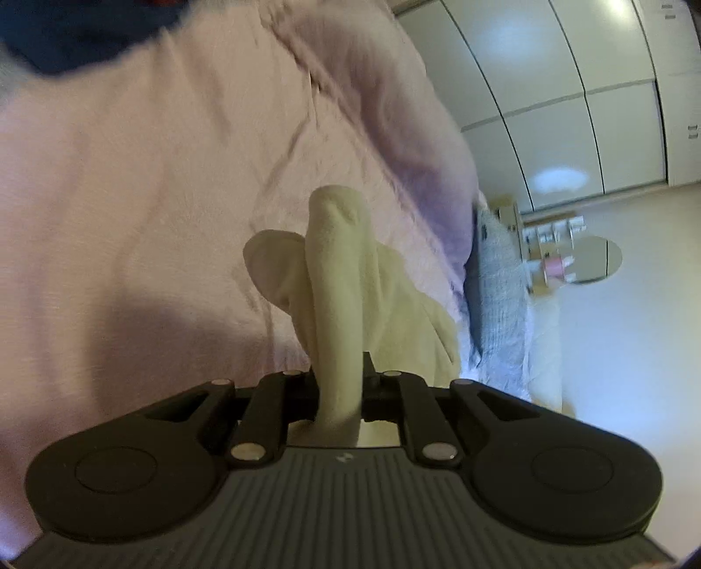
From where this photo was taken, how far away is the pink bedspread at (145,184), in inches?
approximately 8.6 in
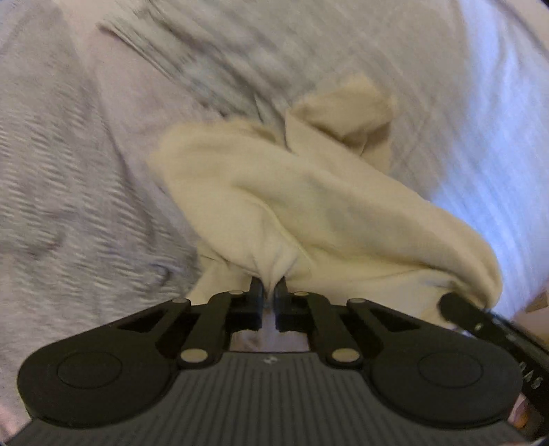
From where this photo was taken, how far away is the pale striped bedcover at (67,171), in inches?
approximately 6.9 in
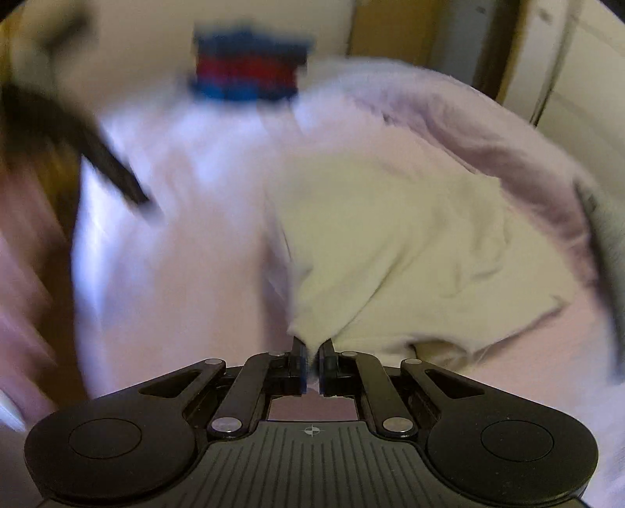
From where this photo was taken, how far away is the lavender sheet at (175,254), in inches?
approximately 11.7 in
